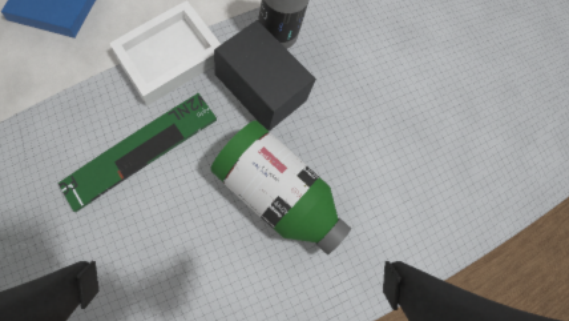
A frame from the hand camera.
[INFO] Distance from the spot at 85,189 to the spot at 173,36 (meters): 0.170 m
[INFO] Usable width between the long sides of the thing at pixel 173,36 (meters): 0.051 m
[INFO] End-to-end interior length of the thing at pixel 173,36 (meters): 0.070 m
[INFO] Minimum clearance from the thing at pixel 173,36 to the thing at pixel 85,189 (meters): 0.018 m
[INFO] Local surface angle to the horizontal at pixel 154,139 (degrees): 0 degrees
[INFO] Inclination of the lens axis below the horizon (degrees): 72 degrees
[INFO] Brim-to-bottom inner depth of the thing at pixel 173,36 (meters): 0.014 m
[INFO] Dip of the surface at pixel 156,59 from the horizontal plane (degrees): 0 degrees
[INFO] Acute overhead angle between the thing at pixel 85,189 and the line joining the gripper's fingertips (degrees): 35 degrees
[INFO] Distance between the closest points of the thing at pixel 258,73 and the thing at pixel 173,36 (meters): 0.006 m
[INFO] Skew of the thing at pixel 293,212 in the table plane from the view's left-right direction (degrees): 42 degrees
